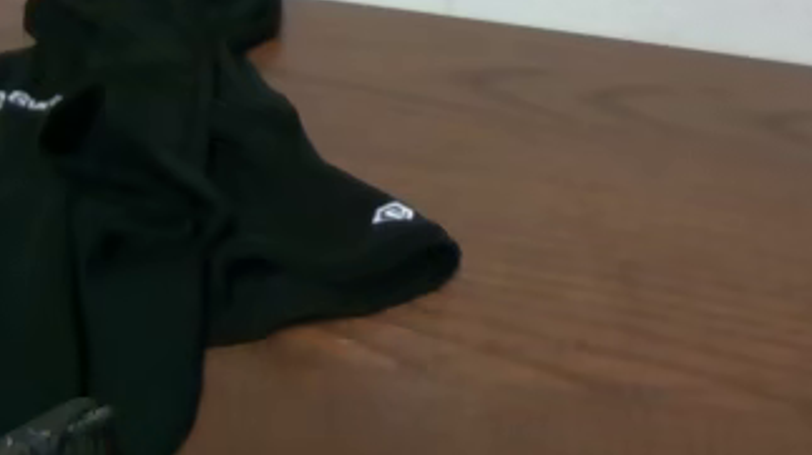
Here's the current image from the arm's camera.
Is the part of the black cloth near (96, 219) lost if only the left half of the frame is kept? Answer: No
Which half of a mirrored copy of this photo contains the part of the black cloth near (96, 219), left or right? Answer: Right
